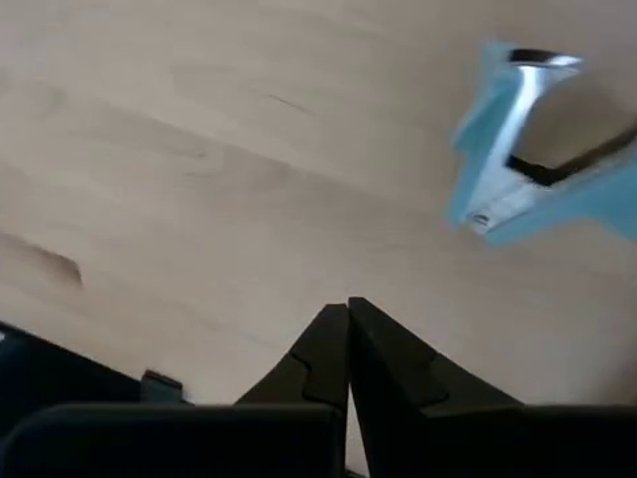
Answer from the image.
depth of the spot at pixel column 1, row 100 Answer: 16.8 centimetres
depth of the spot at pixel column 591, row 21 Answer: 10.3 centimetres
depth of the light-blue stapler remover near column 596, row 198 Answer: 10.3 centimetres
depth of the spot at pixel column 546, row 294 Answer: 14.8 centimetres
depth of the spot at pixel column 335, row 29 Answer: 11.9 centimetres
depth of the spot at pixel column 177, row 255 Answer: 19.1 centimetres
